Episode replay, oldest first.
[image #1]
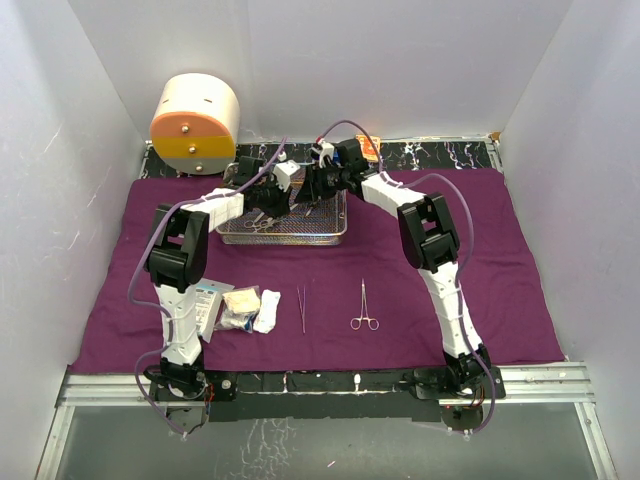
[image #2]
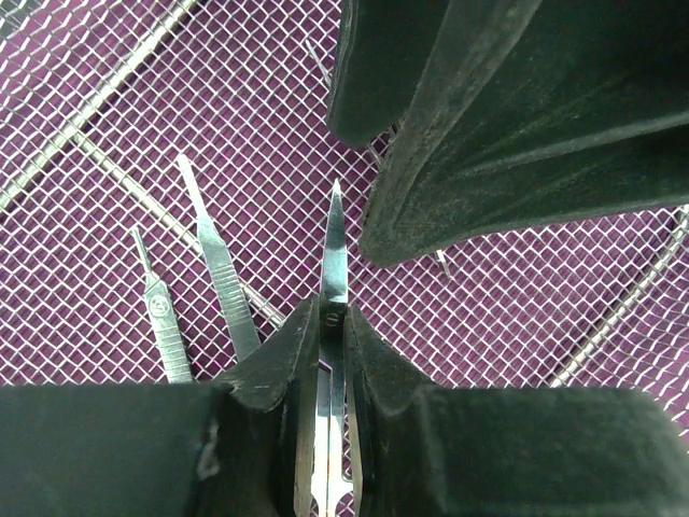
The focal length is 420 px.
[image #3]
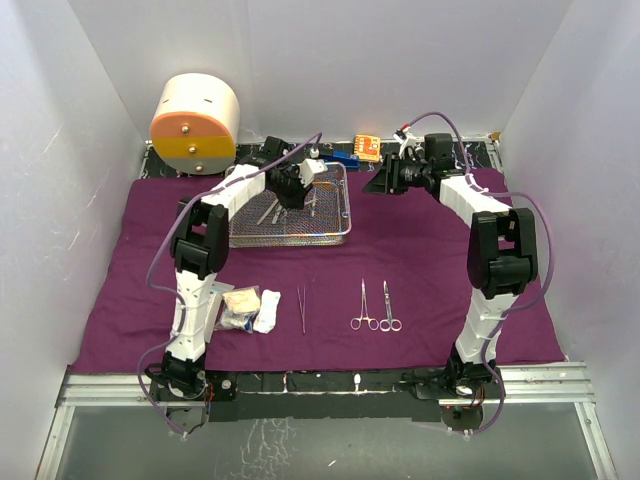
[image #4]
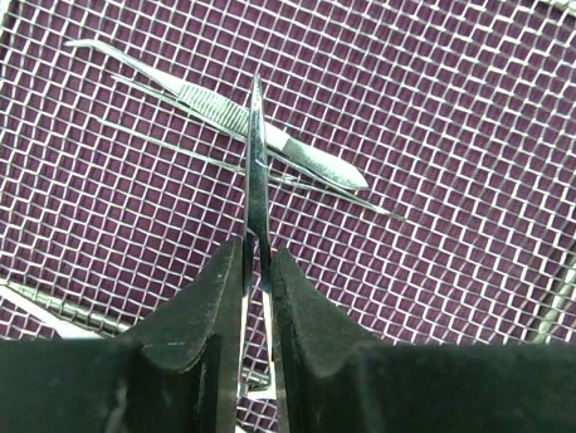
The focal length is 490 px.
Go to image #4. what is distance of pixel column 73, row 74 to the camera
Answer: ~15.2 centimeters.
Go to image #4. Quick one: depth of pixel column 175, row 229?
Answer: ~16.6 centimeters.
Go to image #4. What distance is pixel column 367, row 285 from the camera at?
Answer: ~17.4 centimeters.
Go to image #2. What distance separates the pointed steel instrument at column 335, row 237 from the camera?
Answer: ~14.5 centimeters.
